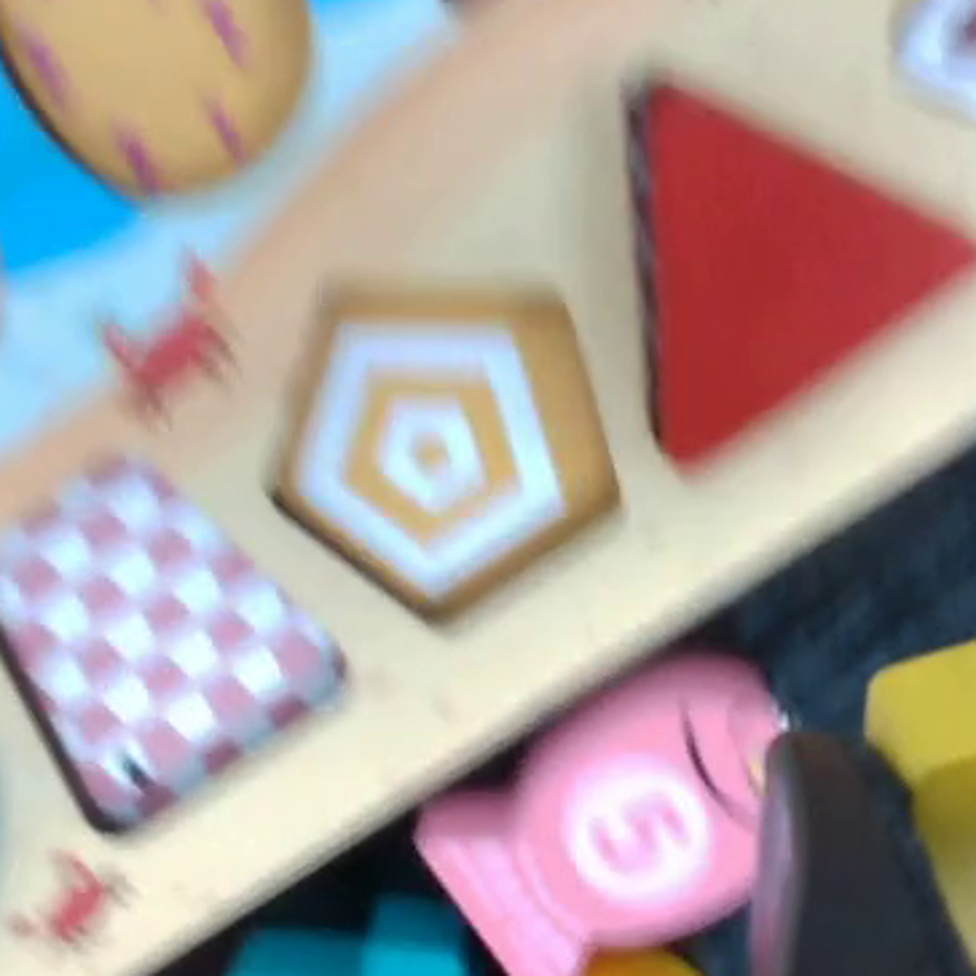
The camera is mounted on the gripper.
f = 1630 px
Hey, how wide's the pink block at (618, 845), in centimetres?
About 2.5 centimetres across.
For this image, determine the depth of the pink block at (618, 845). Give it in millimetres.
It's roughly 171 millimetres from the lens.
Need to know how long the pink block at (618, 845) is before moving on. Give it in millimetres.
39 millimetres end to end.
